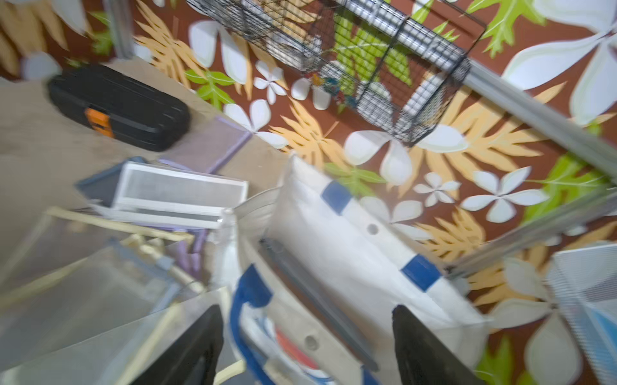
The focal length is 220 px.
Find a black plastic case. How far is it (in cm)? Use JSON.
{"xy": [97, 97], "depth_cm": 45.0}
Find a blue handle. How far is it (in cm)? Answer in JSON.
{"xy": [254, 293], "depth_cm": 20.6}
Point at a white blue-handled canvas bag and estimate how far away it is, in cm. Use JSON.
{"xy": [373, 274], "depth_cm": 32.0}
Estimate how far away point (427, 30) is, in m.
0.363
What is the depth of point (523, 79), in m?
0.370
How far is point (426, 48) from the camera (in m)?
0.374
